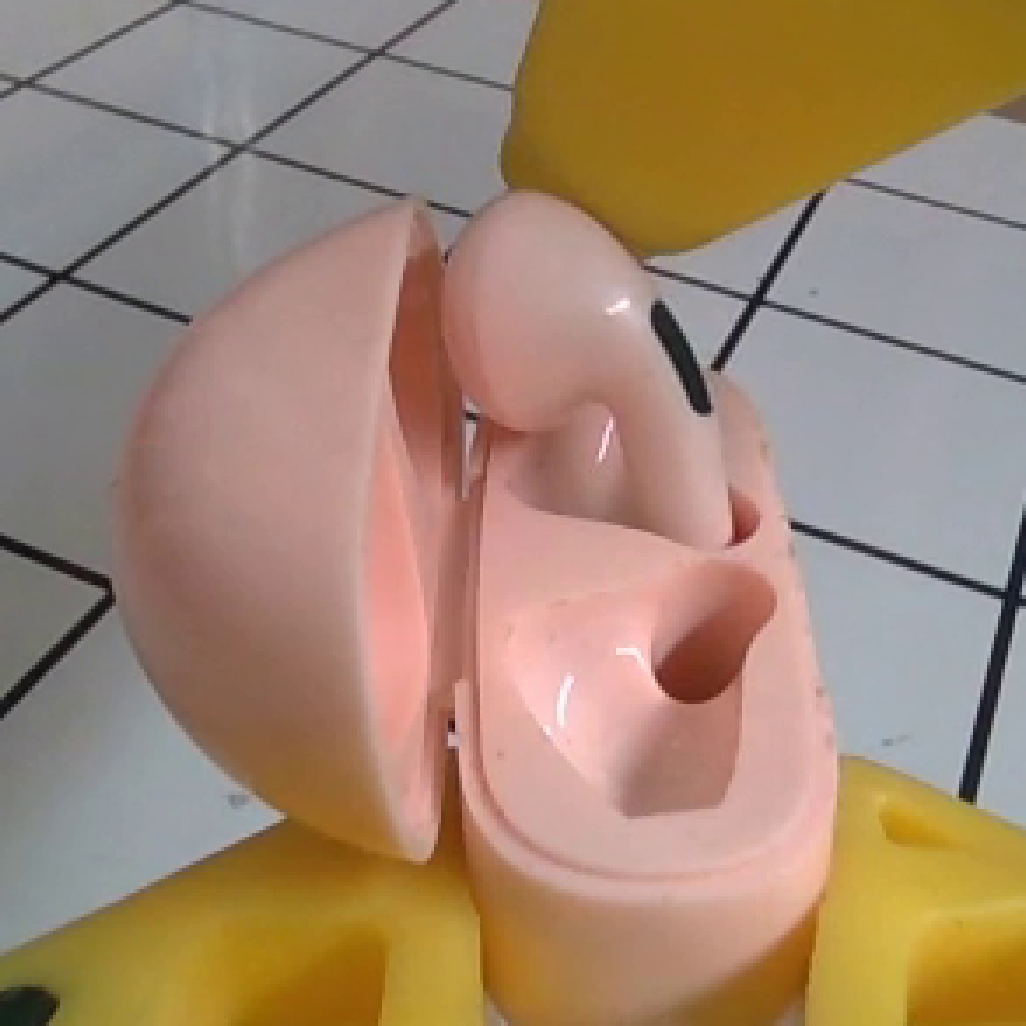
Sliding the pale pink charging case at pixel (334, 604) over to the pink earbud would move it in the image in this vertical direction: up.
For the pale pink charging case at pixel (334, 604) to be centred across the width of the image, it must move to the right.
